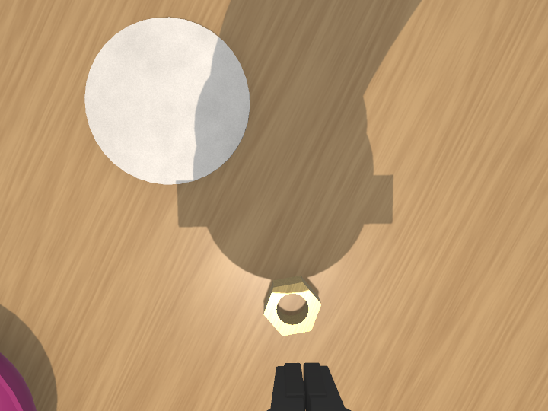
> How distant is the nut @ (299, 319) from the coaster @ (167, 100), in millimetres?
163
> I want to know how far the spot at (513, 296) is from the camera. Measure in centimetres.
29.7
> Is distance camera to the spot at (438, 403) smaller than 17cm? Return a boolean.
False
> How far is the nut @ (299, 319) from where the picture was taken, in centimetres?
28.6
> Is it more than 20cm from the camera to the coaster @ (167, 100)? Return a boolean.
True
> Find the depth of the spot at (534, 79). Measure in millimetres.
283
